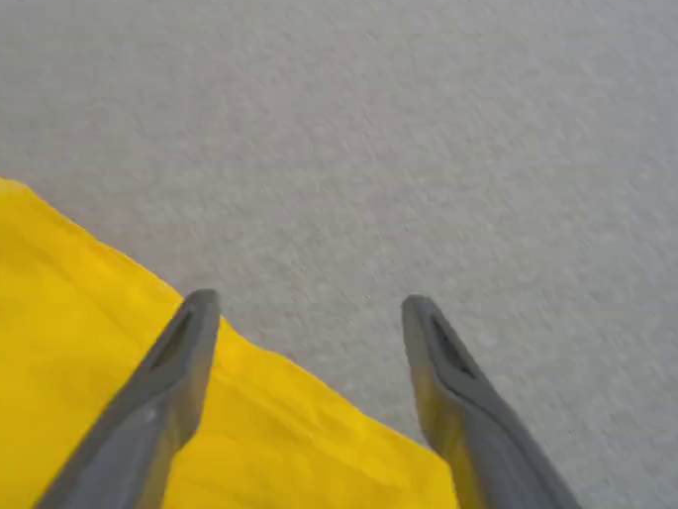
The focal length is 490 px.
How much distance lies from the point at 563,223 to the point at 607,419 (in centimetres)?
7.1

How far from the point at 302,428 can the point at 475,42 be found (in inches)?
7.72

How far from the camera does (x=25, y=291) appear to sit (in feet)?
0.523

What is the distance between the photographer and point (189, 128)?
0.212m

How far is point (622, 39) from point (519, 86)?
0.213 ft

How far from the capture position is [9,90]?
233mm

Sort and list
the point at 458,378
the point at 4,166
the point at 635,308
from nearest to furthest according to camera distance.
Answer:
1. the point at 458,378
2. the point at 635,308
3. the point at 4,166

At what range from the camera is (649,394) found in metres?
0.161

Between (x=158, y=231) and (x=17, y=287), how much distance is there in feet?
0.174

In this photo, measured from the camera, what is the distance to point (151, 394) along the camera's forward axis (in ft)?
0.249

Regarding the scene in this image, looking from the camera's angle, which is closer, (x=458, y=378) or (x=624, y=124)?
(x=458, y=378)

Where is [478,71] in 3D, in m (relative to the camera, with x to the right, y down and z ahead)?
(0.063, -0.083, 0.230)

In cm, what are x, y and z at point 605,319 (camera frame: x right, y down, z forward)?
(9.0, 2.2, 17.2)

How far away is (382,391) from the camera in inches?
6.12

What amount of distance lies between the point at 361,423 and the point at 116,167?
5.67 inches

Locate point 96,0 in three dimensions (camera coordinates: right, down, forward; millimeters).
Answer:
(-144, -152, 278)

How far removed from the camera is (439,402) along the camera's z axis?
84 mm

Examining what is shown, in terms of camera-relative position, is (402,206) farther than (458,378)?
Yes

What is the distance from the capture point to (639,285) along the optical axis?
0.587 feet

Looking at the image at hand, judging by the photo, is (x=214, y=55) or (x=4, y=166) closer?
(x=4, y=166)

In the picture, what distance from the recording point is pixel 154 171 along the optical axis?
19.8cm

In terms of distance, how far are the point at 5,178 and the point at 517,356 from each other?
0.216 meters

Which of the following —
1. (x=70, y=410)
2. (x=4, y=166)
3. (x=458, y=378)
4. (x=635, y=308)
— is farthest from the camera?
(x=4, y=166)
